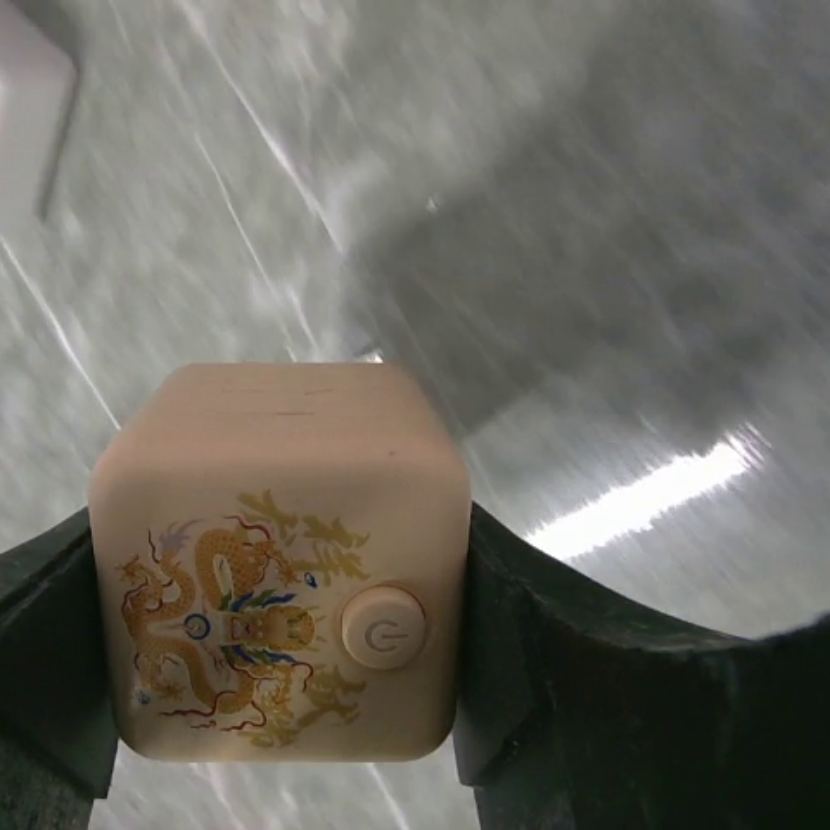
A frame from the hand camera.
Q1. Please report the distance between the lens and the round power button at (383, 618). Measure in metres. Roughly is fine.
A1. ~0.09 m

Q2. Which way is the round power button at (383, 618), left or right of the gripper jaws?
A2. right

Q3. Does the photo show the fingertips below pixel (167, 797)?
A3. no

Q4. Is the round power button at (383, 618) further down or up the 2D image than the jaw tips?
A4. down

